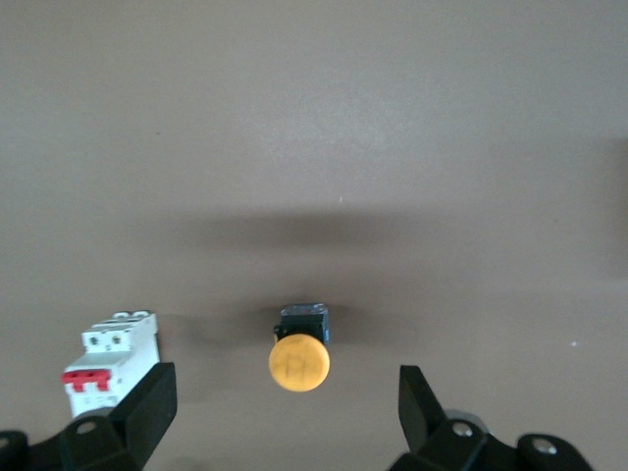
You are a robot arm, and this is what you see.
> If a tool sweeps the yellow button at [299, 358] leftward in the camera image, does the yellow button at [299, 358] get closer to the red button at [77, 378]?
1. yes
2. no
1
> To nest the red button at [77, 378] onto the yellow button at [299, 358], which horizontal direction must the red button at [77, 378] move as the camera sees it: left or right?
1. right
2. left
1
